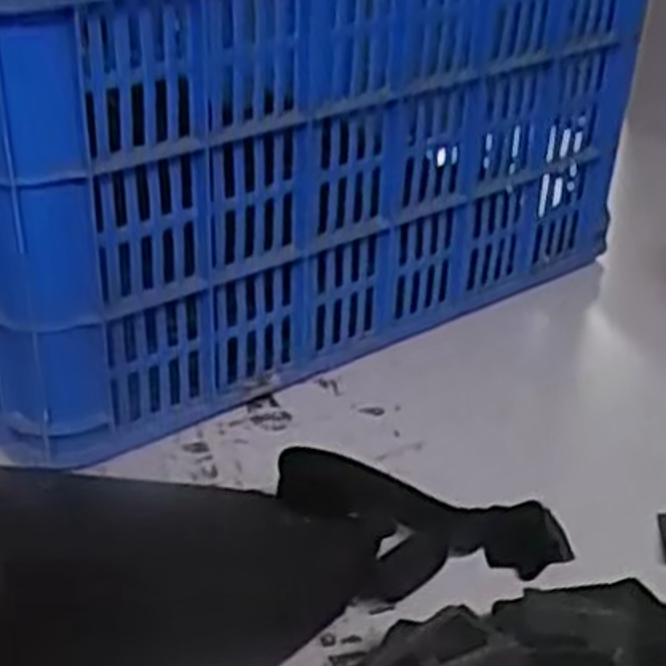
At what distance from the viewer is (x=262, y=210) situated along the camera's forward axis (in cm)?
72.2

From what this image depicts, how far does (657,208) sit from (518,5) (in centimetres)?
59.9

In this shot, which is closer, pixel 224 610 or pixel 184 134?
pixel 224 610

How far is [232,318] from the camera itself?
28.89 inches

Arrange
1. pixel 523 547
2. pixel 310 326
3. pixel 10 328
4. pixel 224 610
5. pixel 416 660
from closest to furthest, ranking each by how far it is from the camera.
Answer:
pixel 416 660 < pixel 224 610 < pixel 523 547 < pixel 10 328 < pixel 310 326

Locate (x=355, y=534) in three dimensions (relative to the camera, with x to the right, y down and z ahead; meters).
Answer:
(0.011, 0.098, 0.521)

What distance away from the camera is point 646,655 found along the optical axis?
0.450 meters

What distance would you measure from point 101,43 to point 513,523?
344 millimetres

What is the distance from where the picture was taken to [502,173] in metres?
0.870

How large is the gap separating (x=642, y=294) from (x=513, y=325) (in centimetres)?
14.0

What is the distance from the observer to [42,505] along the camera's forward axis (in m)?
0.524

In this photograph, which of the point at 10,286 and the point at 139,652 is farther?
the point at 10,286

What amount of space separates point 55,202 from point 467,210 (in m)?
0.354

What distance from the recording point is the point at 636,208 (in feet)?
4.552

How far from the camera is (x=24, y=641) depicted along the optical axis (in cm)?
51.7

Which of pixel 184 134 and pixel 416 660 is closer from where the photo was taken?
pixel 416 660

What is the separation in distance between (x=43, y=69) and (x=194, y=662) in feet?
1.071

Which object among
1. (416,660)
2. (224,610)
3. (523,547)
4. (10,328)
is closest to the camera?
(416,660)

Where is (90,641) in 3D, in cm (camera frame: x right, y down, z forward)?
(-12.0, 15.3, 51.6)

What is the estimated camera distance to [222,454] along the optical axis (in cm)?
71.7

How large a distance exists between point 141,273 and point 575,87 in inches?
15.83

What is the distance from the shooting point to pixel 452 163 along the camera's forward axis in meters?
0.828

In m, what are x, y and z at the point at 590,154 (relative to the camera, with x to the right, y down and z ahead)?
(0.209, -0.143, 0.942)
